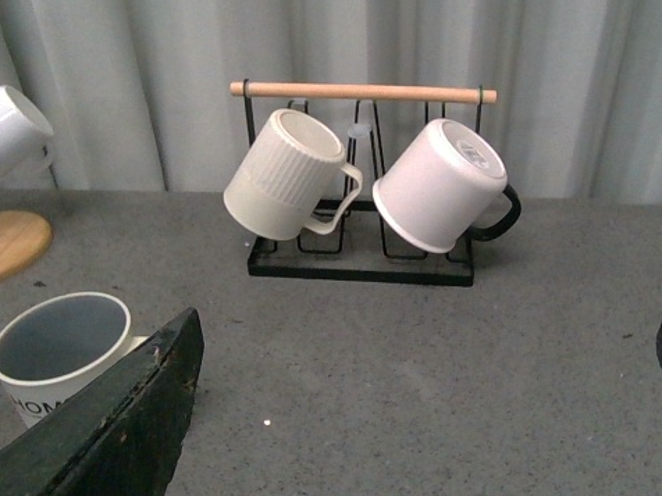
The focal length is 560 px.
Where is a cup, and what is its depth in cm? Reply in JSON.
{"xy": [294, 160], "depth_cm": 46.6}
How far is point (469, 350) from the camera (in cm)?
46.8
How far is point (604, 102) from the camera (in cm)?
65.7
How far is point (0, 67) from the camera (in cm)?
62.1
